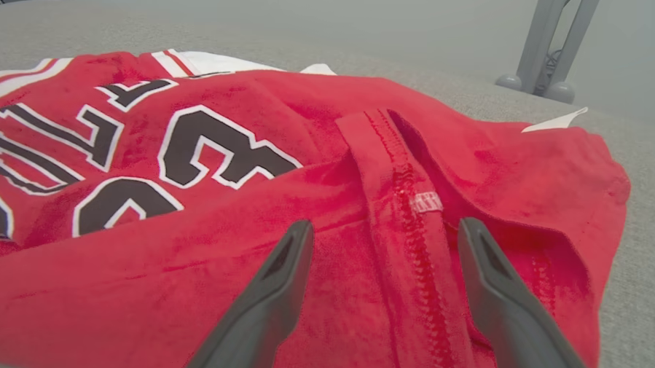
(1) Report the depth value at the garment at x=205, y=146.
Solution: Along the camera's viewing axis, the garment at x=205, y=146 is 0.177 meters out.
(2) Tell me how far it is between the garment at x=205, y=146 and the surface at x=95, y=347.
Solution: The distance of the garment at x=205, y=146 from the surface at x=95, y=347 is about 0.089 meters.
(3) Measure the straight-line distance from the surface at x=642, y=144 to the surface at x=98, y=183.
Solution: The distance separating the surface at x=642, y=144 and the surface at x=98, y=183 is roughly 0.311 meters.
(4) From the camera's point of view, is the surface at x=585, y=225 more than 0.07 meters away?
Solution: yes
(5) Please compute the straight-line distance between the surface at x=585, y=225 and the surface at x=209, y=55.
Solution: Taking depth into account, the surface at x=585, y=225 and the surface at x=209, y=55 are 0.256 meters apart.
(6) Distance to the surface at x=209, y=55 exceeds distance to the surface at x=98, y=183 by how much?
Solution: The camera's distance to the surface at x=209, y=55 is greater than its distance to the surface at x=98, y=183 by 0.099 meters.
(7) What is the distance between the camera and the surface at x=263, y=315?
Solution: Relative to the camera, the surface at x=263, y=315 sits at a depth of 0.075 meters.
